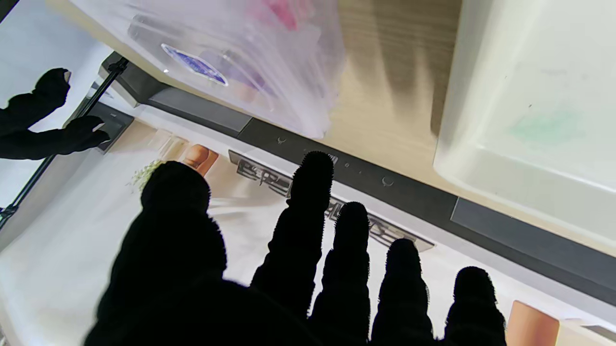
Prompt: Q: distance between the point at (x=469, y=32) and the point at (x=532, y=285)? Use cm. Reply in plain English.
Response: The actual distance between the point at (x=469, y=32) and the point at (x=532, y=285) is close to 48.7 cm.

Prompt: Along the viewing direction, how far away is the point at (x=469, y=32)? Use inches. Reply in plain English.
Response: The depth of the point at (x=469, y=32) is 3.8 in.

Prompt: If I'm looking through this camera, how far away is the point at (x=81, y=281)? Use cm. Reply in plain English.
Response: Measured from the camera, the point at (x=81, y=281) is 68.1 cm away.

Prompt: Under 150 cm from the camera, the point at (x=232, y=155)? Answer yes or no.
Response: yes

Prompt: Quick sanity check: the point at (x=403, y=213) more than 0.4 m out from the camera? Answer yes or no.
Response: yes

